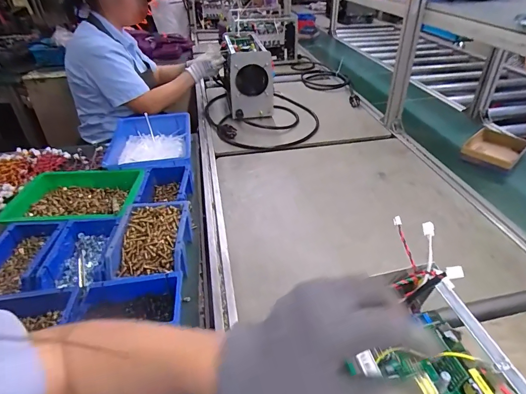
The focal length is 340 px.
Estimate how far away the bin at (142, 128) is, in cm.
96.5
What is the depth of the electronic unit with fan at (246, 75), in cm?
127.8
